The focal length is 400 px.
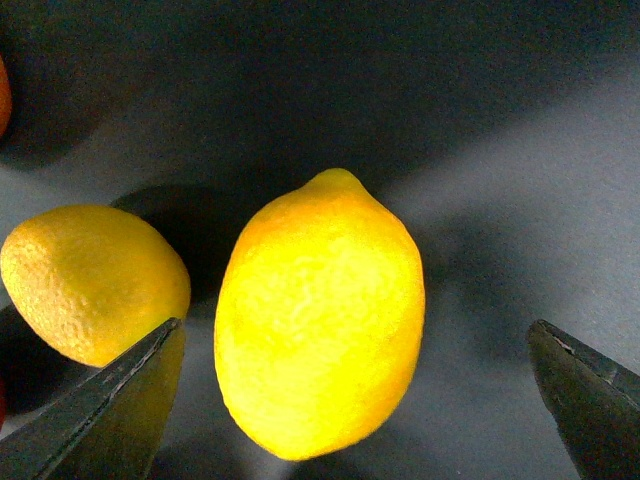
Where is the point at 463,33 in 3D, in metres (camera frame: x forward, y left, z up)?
(0.139, -0.050, 0.074)

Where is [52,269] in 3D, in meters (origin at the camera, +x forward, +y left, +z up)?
(0.136, 0.092, -0.008)

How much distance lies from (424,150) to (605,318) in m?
0.09

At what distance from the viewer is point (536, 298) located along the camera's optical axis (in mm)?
140

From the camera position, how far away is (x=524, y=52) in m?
0.13

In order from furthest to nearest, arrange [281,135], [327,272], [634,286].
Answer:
[281,135]
[634,286]
[327,272]

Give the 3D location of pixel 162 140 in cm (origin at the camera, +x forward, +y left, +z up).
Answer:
(18.3, 7.3, 4.8)

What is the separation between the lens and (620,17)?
0.411 feet

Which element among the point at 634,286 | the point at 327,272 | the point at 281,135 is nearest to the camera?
the point at 327,272

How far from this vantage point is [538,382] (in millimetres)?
97

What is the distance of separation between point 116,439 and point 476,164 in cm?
13.3

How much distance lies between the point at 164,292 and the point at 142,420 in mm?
72

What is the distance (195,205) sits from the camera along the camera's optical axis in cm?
18.1

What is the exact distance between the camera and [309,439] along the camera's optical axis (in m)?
0.11

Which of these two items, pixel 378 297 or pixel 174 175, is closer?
pixel 378 297

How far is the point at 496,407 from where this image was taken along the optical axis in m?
0.15

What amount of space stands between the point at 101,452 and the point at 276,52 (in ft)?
0.49

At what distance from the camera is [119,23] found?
0.18 m

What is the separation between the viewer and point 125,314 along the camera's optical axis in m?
0.14

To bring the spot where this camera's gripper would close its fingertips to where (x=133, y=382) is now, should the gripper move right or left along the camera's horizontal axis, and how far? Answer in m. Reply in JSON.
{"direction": "left", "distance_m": 0.044}

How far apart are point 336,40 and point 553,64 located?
7.7 centimetres

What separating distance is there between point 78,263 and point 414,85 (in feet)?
0.44

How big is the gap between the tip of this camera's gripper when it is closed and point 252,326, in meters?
0.03

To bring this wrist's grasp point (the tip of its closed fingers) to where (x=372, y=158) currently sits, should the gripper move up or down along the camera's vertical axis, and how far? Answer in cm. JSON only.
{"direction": "up", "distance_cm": 5.6}

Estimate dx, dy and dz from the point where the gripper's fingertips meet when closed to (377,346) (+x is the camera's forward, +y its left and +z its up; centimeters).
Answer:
(0.1, -0.7, -0.3)

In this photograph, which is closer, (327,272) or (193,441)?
(327,272)

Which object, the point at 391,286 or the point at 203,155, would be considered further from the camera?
the point at 203,155
